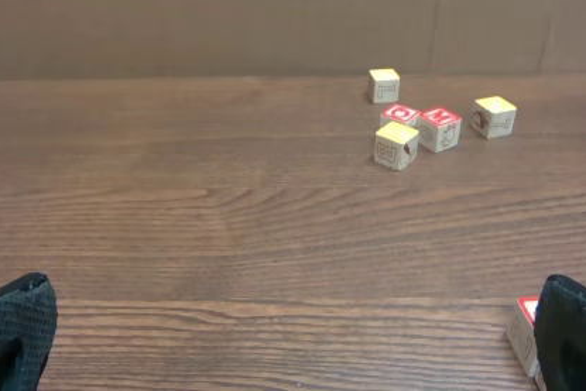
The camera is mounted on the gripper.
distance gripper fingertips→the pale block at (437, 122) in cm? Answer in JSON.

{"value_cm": 37.1}

